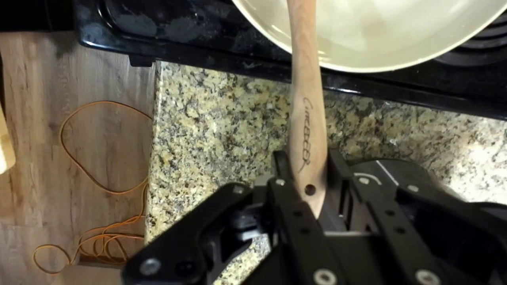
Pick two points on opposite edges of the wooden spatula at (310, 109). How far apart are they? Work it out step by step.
True size ≈ 1.9 cm
Endpoints: (291, 109), (324, 109)
Apparent size = 324 - 291 = 33 px
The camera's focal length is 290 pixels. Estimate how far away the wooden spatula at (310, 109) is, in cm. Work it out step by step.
Distance = focal length * true size / apparent size = 290 * 1.9 / 33 = 16.7 cm
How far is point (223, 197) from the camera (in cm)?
11.5
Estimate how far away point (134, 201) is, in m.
1.39
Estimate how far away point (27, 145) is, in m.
1.27
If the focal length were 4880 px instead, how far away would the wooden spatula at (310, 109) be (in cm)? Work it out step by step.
Distance = focal length * true size / apparent size = 4880 * 1.9 / 33 = 281.0 cm
